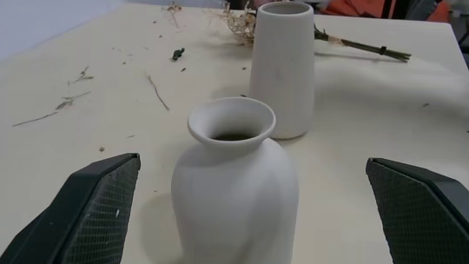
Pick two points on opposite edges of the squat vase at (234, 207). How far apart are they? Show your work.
Real size ≈ 6.8 cm
Endpoints: (174, 207), (297, 207)
Apparent size = 297 - 174 = 123 px
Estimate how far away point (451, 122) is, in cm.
39.5
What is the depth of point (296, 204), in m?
0.20
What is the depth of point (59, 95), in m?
0.49
